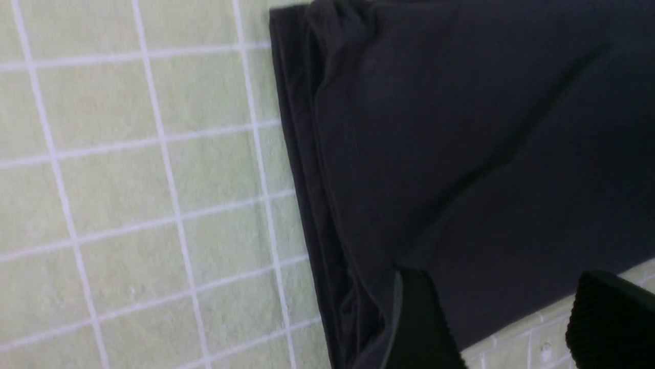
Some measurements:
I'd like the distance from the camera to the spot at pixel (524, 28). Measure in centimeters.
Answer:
30.9 centimeters
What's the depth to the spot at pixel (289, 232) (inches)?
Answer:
10.6 inches
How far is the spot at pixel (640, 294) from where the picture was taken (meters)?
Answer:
0.106 meters
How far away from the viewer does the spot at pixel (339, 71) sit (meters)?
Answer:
0.249 meters
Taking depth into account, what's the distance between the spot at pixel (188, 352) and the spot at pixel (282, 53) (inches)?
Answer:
6.6 inches
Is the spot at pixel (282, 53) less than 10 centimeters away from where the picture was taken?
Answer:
no
